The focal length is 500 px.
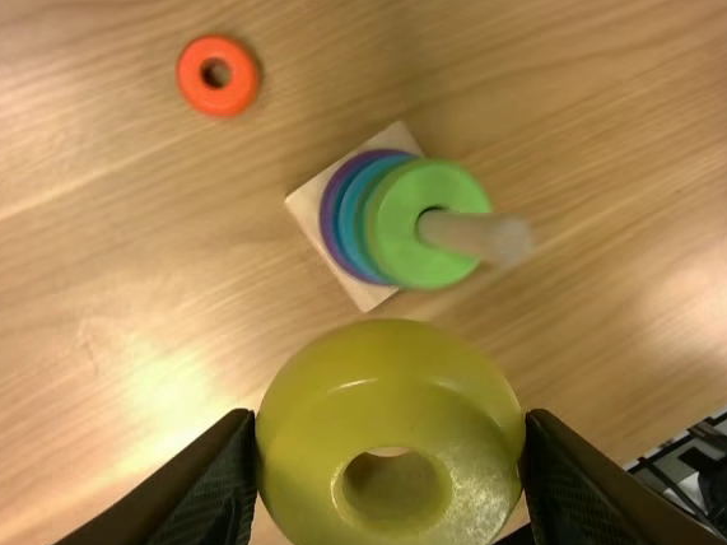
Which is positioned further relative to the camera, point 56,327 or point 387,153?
point 56,327

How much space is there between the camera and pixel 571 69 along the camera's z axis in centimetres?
32.5

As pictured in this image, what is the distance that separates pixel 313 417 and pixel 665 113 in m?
0.369

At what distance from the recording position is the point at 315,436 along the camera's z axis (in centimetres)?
8.0

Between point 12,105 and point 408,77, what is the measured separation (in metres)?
0.221

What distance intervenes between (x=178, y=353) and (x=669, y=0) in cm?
40.0

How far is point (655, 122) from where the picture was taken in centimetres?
34.1

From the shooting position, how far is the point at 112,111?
281mm

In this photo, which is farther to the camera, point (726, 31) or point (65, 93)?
point (726, 31)

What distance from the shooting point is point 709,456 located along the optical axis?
39.3 cm

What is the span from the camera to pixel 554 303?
1.133 feet

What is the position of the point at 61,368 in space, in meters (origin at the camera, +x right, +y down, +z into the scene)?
(-0.176, 0.056, 0.295)

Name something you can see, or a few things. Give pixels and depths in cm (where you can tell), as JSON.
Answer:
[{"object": "upright peg", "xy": [467, 233], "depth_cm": 14.9}, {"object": "yellow ring", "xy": [386, 408]}, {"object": "orange ring", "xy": [218, 99]}]

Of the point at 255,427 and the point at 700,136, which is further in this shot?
the point at 700,136

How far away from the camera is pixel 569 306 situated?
348 mm

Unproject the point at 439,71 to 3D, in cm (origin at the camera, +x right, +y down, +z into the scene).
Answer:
(4.8, -12.6, 31.0)

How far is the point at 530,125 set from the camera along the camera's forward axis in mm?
325

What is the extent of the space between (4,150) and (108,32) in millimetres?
86
